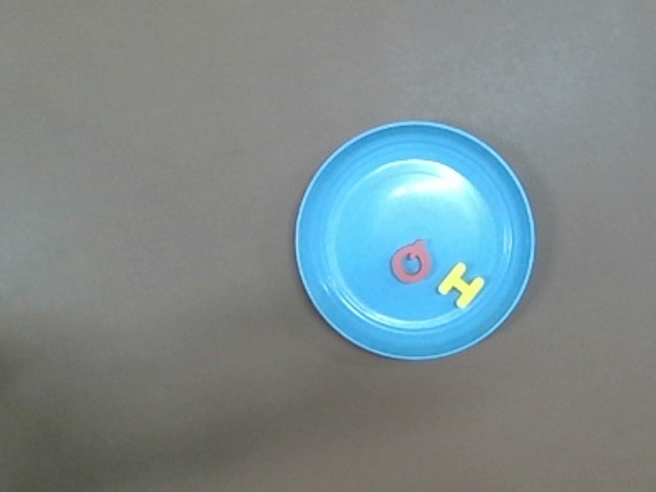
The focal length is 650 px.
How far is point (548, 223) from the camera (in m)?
0.556
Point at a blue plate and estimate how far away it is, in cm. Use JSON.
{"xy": [415, 218], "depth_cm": 54.9}
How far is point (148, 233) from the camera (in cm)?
55.8
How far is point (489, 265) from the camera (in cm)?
55.3
